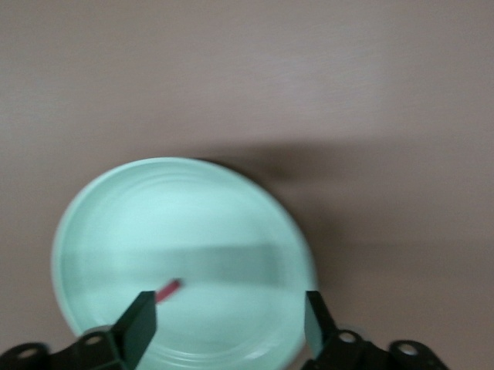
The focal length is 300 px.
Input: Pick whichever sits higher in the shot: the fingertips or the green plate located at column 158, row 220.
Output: In the shot, the green plate located at column 158, row 220 appears higher than the fingertips.
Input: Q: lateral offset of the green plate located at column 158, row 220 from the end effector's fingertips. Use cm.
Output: 6.1 centimetres to the left, roughly.
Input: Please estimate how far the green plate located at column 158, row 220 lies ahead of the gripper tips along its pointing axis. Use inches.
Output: About 2.9 inches.
